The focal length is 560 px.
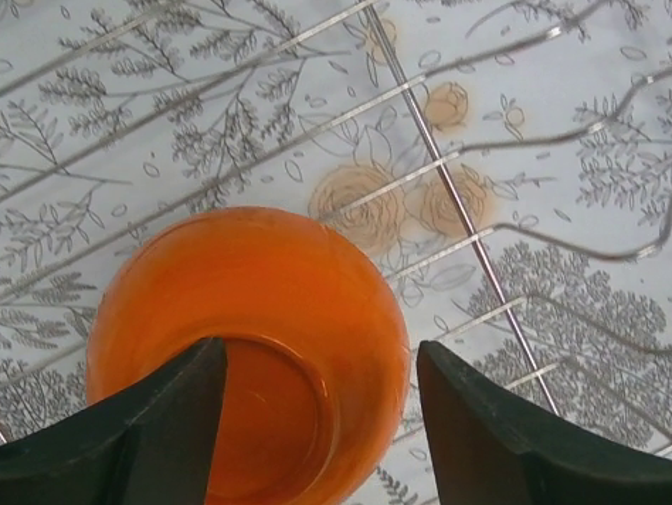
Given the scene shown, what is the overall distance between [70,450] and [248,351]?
0.07 m

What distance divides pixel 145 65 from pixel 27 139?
54mm

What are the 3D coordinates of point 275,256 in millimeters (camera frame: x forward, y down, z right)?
(152, 1, -16)

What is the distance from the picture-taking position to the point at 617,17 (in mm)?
236

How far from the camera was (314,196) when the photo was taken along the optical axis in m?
0.23

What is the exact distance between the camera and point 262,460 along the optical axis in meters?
0.14

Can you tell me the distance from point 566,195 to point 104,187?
0.19 metres

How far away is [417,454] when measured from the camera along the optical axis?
0.792 ft

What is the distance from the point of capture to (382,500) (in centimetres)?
24.1

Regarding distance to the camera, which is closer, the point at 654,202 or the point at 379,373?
the point at 379,373

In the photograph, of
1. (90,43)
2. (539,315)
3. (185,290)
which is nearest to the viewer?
(185,290)

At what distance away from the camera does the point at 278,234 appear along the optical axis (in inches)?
6.21

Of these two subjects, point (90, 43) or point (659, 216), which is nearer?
point (90, 43)

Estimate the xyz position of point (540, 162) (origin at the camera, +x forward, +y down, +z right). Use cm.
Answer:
(23.7, -3.7, 8.6)

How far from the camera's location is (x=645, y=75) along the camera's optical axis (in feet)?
0.78

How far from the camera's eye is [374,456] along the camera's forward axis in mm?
153

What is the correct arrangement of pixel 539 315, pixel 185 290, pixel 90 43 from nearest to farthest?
pixel 185 290 < pixel 90 43 < pixel 539 315

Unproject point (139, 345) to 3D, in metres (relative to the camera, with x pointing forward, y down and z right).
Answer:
(0.145, 0.025, -0.052)

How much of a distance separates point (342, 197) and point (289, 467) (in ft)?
0.39

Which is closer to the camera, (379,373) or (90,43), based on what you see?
(379,373)

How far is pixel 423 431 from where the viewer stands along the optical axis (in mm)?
241

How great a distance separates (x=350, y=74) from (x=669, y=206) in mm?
149
